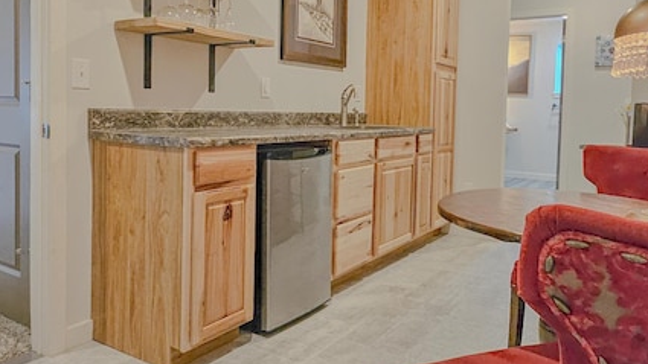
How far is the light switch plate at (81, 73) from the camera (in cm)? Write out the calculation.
Endpoints: (80, 58), (80, 89)
Physical size ≈ 13.1 cm
Size in the image = 89 − 58 = 31 px
Focal length ≈ 510 px
Depth = focal length × physical size ÷ size in the image = 510 × 13.1 ÷ 31 = 215.5 cm
